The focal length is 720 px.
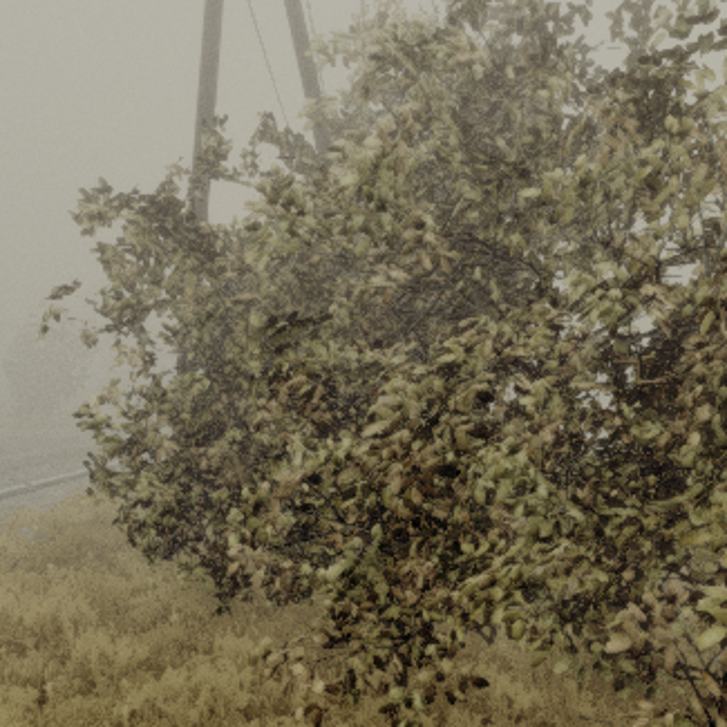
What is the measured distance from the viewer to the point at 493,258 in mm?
5347

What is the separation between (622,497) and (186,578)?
14.3 feet

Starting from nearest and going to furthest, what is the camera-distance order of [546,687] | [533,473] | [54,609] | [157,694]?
[533,473]
[157,694]
[546,687]
[54,609]

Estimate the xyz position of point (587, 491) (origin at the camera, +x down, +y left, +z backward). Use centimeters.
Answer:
(76, -133, -408)

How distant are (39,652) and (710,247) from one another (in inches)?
275

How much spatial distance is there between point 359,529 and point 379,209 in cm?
193

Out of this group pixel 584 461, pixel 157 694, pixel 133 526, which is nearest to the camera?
pixel 584 461

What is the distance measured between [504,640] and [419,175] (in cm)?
467

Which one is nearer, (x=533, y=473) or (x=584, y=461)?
(x=533, y=473)

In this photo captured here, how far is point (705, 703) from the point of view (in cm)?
430

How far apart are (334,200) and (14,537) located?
702cm

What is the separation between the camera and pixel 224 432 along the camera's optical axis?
25.1 feet

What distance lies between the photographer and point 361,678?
12.4 ft

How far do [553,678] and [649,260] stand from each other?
392 centimetres

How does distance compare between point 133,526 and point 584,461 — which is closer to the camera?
point 584,461

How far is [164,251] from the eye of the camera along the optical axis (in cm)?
749

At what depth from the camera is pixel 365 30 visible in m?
8.85

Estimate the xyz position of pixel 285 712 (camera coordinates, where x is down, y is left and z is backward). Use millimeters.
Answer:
(2816, 635, -5441)

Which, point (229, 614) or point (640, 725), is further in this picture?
point (229, 614)

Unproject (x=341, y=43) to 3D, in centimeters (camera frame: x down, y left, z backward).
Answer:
(-313, 17, -803)

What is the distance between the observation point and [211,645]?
669cm

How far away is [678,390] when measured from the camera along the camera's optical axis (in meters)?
4.16
